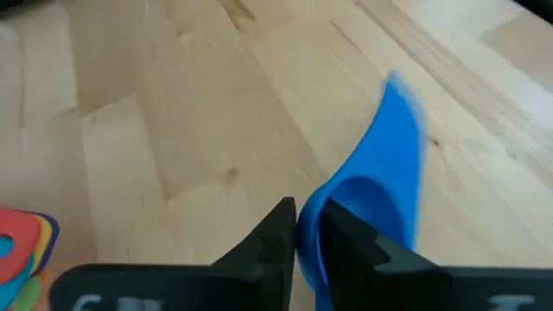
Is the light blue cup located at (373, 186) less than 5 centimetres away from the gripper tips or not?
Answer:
yes
